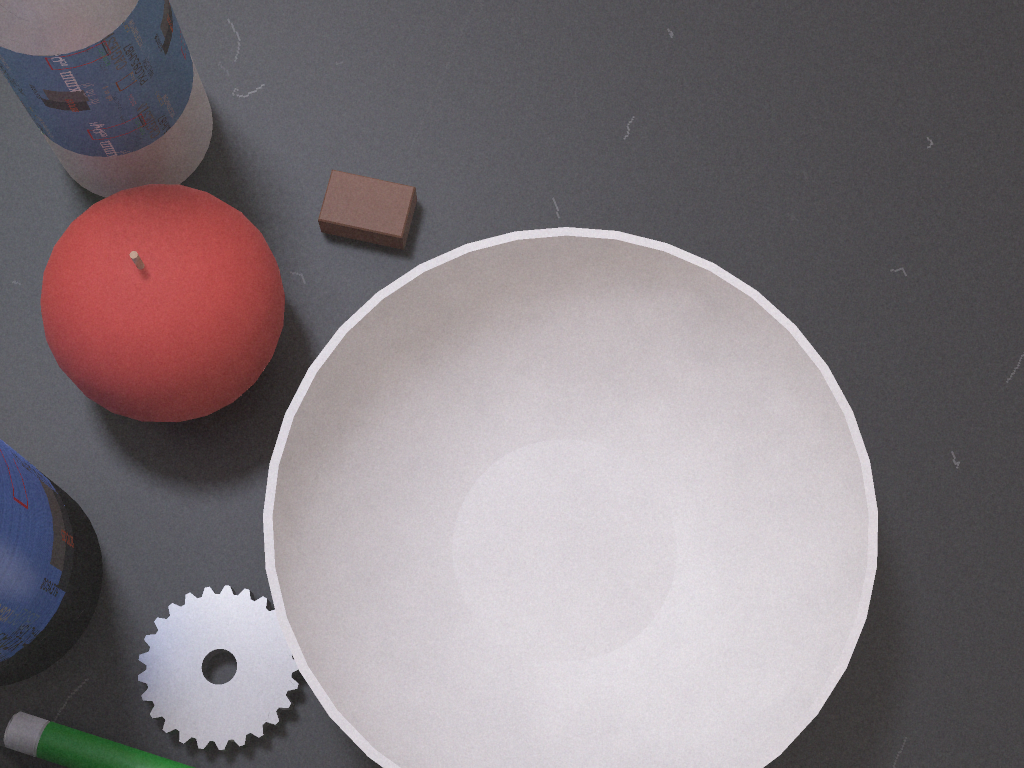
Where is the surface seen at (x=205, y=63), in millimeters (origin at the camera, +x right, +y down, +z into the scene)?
(-117, -123, 623)

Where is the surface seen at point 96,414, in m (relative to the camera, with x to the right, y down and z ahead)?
(-0.149, 0.011, 0.584)

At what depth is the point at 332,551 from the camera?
0.542 metres

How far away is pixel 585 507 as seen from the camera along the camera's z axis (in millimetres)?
571

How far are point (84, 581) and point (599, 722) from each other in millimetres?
179

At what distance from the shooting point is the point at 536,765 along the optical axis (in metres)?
0.526

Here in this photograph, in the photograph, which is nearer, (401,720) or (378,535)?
(401,720)

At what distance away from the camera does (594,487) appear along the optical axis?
0.573 m

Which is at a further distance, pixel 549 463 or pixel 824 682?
pixel 549 463

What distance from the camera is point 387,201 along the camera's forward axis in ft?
1.947

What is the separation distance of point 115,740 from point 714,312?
9.82 inches

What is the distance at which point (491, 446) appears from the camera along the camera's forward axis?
576mm

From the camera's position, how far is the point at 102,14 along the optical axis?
0.488 metres

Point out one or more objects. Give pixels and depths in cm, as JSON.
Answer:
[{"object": "block", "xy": [367, 209], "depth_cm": 59.3}]

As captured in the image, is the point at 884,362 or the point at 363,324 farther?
the point at 884,362

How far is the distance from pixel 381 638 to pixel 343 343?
10.0cm

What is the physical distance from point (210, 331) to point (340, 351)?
0.042 meters

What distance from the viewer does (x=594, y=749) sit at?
0.533 metres
